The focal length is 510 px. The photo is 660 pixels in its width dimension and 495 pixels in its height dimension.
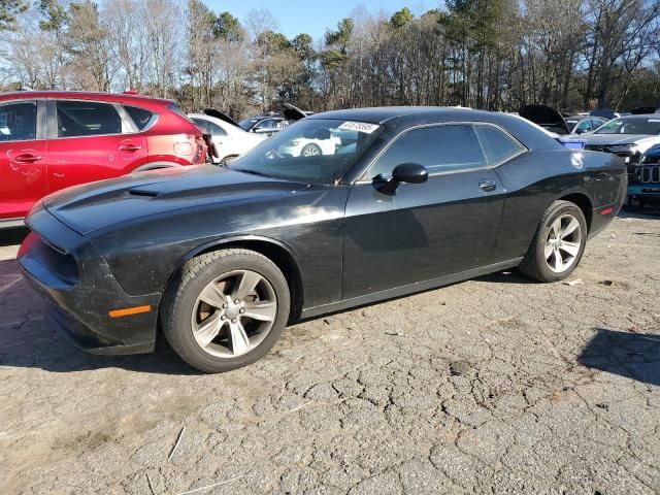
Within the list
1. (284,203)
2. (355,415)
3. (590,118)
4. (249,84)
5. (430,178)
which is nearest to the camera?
(355,415)

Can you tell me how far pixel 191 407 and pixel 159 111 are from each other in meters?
4.61

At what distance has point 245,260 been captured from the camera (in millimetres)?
2906

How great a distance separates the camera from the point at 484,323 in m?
3.73

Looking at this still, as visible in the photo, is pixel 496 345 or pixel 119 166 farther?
pixel 119 166

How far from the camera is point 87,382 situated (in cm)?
291

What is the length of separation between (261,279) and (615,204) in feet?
12.4

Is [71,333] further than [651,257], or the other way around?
[651,257]

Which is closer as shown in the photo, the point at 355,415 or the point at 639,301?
the point at 355,415

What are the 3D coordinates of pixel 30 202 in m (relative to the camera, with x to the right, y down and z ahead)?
(-3.25, -0.49, 5.52)

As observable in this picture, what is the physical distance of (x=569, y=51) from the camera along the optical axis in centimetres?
4234

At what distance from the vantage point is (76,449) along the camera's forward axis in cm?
234

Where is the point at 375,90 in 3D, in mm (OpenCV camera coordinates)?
(5679, -19463, 63031)

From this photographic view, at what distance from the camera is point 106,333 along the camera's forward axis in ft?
8.80

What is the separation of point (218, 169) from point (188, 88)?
46.1m

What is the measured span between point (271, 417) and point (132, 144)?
441 cm

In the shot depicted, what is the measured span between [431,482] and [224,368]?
137 cm

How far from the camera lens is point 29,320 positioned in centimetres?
371

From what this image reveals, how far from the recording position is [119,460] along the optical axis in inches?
88.9

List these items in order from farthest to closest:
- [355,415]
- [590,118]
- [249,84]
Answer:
[249,84] → [590,118] → [355,415]

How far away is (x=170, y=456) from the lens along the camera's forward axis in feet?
7.50

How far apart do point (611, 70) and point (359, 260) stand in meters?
48.0

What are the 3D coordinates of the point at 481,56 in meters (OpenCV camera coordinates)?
(14.42, -18.26, 48.62)
